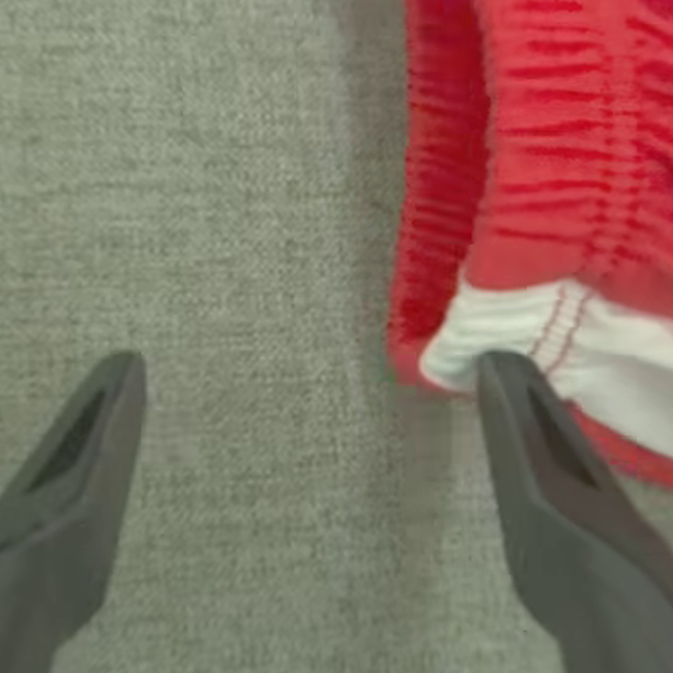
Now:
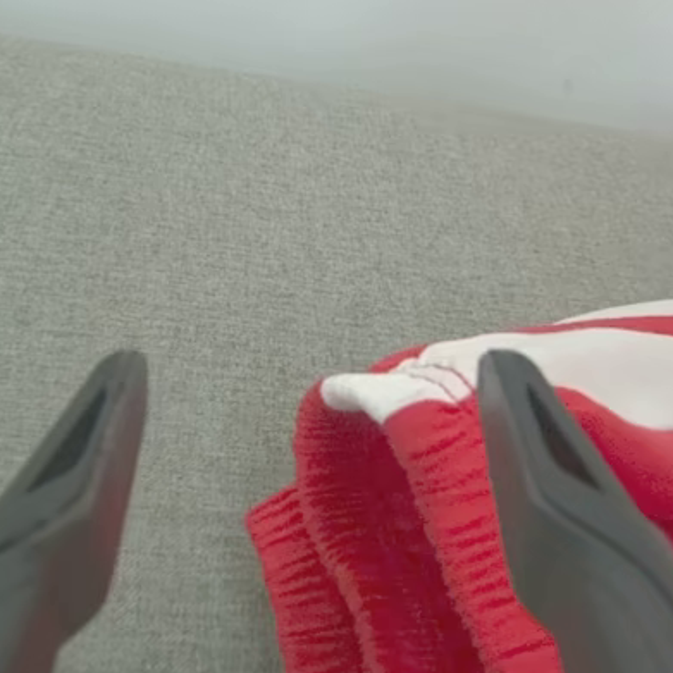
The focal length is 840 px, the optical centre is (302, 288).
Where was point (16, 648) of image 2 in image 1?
on the gripper
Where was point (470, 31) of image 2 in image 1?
out of view
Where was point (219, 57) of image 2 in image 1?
out of view
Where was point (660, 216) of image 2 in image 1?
out of view
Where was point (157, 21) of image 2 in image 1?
out of view
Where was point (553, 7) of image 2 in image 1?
out of view
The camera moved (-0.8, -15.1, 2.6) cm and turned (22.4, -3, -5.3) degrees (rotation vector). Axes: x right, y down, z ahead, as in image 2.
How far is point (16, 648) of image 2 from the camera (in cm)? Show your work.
In image 1: it moves with the camera, so can't triangulate
Estimated depth ≈ 6.8 cm
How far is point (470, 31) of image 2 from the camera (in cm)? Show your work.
In image 1: out of view, so can't triangulate
Estimated depth ≈ 44.8 cm
